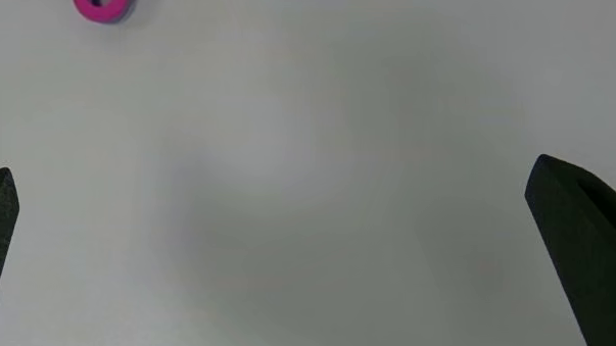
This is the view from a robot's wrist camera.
The point at <473, 273> has a depth from the camera of 241 millimetres.
Of the point at <579, 290> and the point at <411, 203>, nearest the camera position is the point at <579, 290>.
A string stretched from the point at <486, 332> to the point at <27, 132> would measure 181 millimetres.
The distance between the lens and the point at <27, 132> is 238 millimetres.
The direct distance between the point at <473, 273> and the point at <199, 61> works out to 125 millimetres.
The distance from the camera to the point at <296, 142> comes out to 246 millimetres.
Along the camera's viewing axis, the point at <486, 332> is 237 millimetres out.
